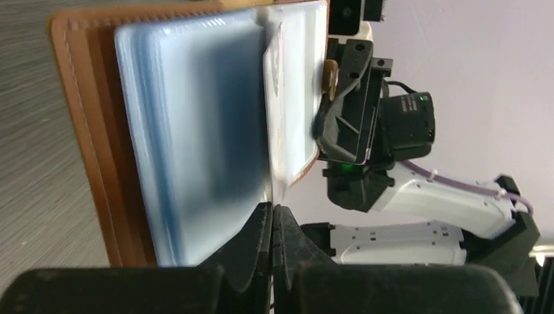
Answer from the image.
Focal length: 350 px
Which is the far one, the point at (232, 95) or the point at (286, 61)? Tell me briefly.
The point at (286, 61).

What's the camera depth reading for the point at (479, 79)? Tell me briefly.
Roughly 709 millimetres from the viewpoint.

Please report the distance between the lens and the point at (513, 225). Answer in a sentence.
The point at (513, 225) sits about 439 millimetres away.

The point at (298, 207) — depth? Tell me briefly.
925 millimetres from the camera.

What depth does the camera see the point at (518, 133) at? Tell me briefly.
Close to 743 millimetres.

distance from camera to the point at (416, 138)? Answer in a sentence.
I'd estimate 356 millimetres.

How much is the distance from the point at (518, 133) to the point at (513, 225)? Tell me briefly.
roughly 398 millimetres

